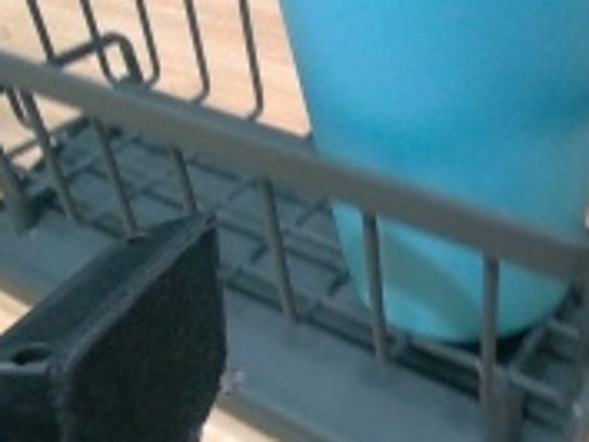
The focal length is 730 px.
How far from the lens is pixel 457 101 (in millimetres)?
123

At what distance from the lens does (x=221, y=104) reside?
38.3 centimetres

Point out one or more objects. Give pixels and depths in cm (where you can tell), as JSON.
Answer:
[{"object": "wire basket", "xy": [74, 88]}, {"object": "teal cup", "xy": [464, 58], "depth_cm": 11.7}]

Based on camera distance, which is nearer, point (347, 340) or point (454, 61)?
point (454, 61)

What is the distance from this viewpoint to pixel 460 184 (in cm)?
13.5

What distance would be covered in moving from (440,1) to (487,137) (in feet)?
0.090

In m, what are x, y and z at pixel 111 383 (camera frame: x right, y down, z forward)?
(-0.016, 0.014, 0.069)

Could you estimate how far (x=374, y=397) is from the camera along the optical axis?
7.72 inches

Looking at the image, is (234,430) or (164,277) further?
(234,430)

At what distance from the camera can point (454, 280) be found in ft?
0.503

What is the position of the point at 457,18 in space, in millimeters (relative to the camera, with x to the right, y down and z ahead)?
(26, -33, 113)

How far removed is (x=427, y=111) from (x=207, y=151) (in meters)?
0.052

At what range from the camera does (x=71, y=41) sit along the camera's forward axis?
1.541 ft

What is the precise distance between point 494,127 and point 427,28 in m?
0.023

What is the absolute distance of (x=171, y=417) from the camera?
0.262 ft

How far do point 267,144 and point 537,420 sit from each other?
0.327 ft

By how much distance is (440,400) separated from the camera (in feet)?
0.619
